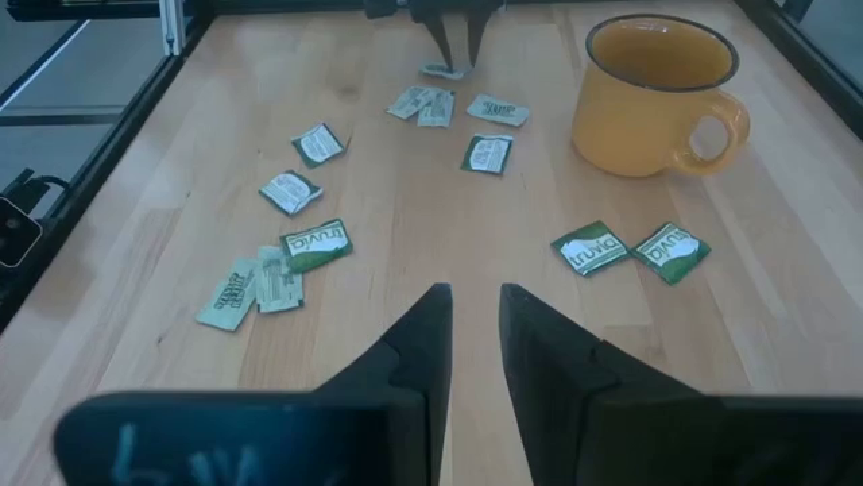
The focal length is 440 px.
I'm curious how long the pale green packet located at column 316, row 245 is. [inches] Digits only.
1.9

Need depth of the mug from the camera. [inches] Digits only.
14.7

